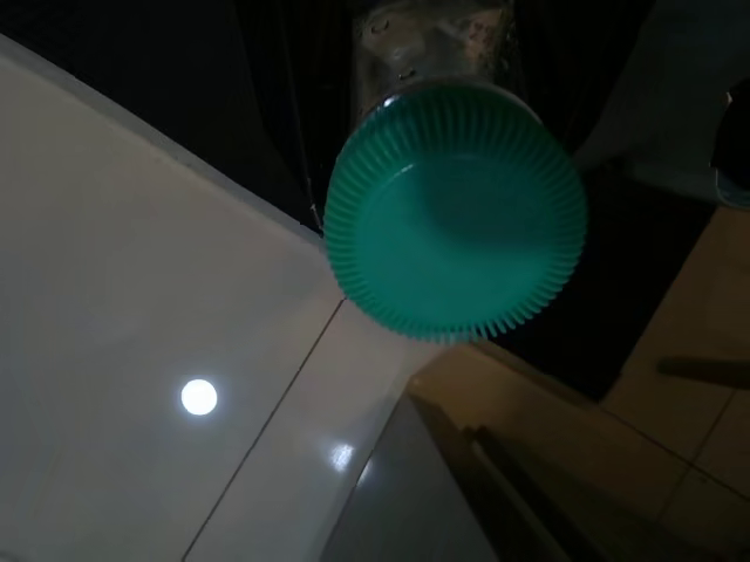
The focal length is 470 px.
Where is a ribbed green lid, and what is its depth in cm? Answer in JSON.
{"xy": [454, 228], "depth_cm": 6.2}
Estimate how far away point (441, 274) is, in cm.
6.6
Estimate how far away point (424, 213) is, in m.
0.061
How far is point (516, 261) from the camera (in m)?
0.066
